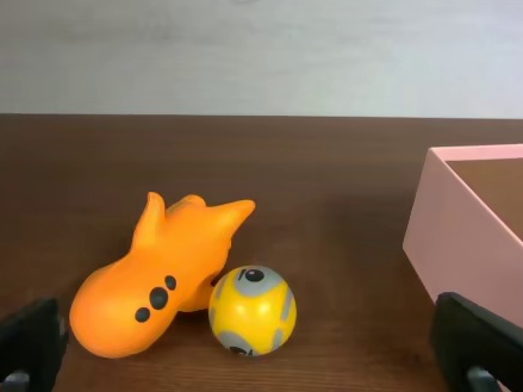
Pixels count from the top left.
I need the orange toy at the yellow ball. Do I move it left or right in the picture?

right

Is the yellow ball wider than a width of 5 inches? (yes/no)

no

